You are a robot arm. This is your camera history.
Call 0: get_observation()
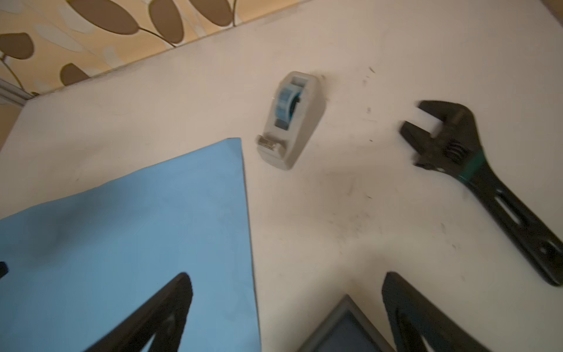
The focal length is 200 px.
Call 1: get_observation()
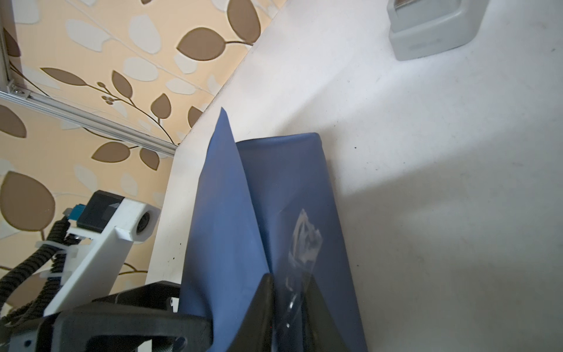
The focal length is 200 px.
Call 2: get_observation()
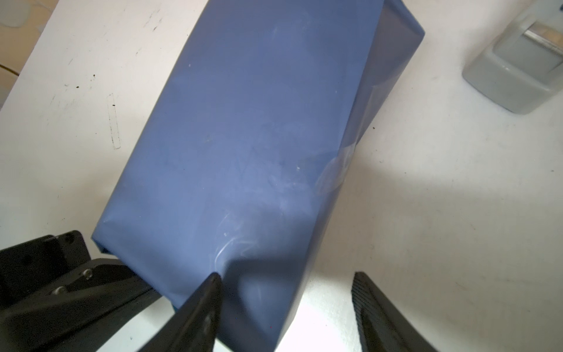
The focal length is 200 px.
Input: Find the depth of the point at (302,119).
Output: 102 millimeters
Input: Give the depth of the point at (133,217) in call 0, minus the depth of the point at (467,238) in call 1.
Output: 210 millimeters
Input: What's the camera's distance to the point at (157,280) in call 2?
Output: 105 millimeters
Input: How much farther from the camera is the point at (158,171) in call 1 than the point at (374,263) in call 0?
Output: 516 millimeters
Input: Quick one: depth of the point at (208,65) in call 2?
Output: 124 millimeters
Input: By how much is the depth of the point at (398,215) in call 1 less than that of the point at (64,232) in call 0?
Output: 211 millimeters
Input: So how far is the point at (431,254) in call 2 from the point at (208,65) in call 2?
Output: 191 millimeters
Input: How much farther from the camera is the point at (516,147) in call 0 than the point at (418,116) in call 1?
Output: 71 millimeters
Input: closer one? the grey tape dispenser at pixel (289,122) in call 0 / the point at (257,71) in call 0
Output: The grey tape dispenser at pixel (289,122) in call 0
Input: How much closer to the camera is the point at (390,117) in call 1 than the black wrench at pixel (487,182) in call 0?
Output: 43 millimeters
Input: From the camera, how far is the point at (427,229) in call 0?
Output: 207 millimeters
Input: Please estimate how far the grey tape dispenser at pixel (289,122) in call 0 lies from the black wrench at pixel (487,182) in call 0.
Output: 217 millimeters
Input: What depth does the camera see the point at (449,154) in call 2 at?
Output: 146 millimeters
